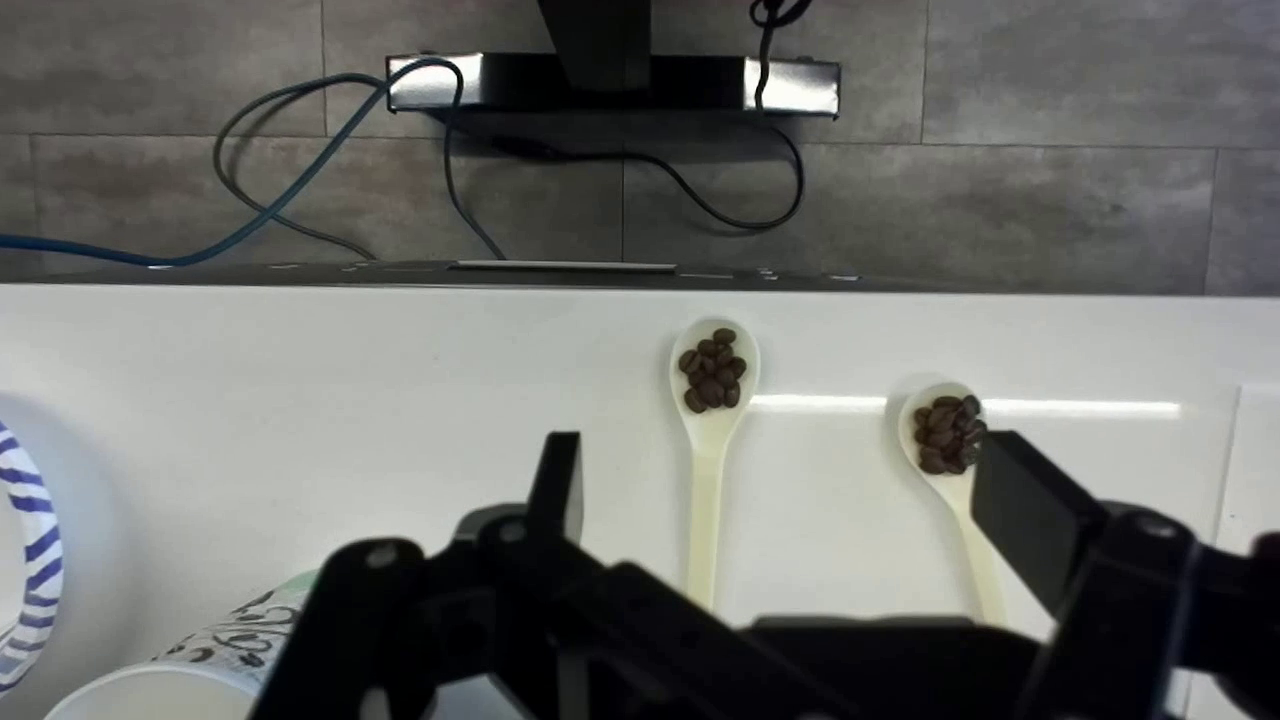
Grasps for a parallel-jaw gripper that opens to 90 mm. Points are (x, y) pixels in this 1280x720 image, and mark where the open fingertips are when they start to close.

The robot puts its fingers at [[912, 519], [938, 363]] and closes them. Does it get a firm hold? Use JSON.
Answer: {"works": false, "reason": "slips"}

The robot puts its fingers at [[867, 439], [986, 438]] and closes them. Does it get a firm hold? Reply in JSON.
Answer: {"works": true}

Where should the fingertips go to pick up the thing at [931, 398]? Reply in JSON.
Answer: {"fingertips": [[885, 456], [993, 399]]}

